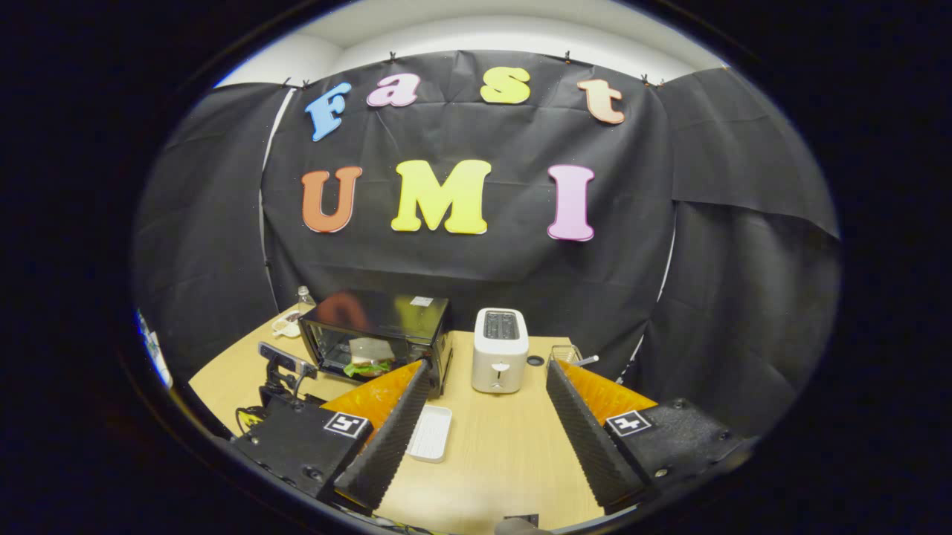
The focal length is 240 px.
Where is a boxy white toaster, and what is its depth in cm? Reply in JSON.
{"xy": [500, 336], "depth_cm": 51.8}
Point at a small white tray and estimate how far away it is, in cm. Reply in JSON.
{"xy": [428, 439], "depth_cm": 35.1}
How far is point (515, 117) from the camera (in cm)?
68.3
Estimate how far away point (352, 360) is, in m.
0.494
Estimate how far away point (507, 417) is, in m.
0.421
